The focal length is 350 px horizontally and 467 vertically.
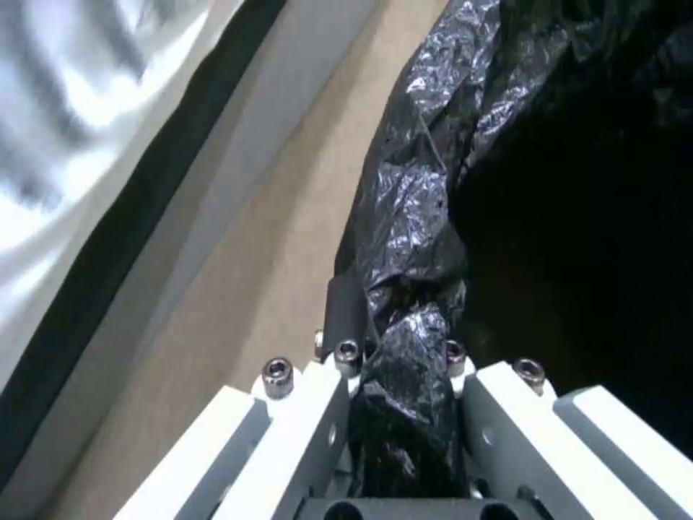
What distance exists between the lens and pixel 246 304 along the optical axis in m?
0.552

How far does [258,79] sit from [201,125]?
0.606 ft

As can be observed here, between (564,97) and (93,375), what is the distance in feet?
1.854

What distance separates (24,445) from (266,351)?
0.272 m

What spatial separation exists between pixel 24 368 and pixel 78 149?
159 mm

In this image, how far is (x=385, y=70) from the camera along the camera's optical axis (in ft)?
2.411

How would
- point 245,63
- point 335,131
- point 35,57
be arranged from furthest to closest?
1. point 335,131
2. point 245,63
3. point 35,57

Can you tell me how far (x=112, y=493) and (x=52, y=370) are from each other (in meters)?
0.237

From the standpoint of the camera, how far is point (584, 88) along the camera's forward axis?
0.161m

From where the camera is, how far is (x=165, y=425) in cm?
49.1

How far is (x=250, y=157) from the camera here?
602 millimetres

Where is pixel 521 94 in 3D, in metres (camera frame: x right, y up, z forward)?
(0.069, 0.051, 0.142)

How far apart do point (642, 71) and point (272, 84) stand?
527 mm

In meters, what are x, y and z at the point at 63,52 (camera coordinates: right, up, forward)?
(-0.165, 0.092, 0.203)

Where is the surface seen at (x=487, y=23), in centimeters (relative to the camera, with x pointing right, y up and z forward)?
(5.4, 7.0, 13.6)

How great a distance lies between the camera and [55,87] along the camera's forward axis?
0.199 metres

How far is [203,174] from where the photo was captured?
0.525 m

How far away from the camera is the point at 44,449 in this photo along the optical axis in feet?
1.450

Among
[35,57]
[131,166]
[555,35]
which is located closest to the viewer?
[555,35]

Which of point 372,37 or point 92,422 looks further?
point 372,37

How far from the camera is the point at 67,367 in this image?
1.019 feet

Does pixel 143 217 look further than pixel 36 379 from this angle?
Yes
